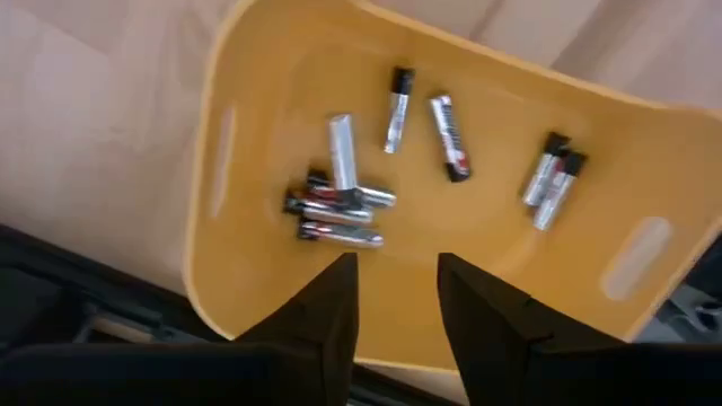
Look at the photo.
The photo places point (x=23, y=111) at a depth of 17.5 cm.
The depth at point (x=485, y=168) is 20.9 cm.
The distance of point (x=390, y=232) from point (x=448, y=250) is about 4.0 cm.
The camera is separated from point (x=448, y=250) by 23.0 cm.
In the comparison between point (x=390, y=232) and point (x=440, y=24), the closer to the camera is point (x=440, y=24).
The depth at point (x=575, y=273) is 20.3 cm.
